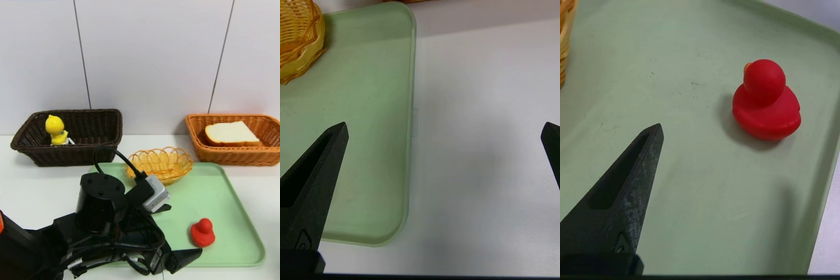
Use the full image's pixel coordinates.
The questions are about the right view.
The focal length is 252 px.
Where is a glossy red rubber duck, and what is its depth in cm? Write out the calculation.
Location: (766, 102)
Endpoints: (744, 66), (781, 139)
Size in pixels = sqrt((781 - 744)**2 + (139 - 66)**2) = 82 px
True size ~ 5.1 cm
Distance = focal length * true size / size in pixels = 252 * 5.1 / 82 = 15.7 cm
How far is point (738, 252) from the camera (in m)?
0.137
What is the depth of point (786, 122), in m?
0.157
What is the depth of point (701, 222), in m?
0.143
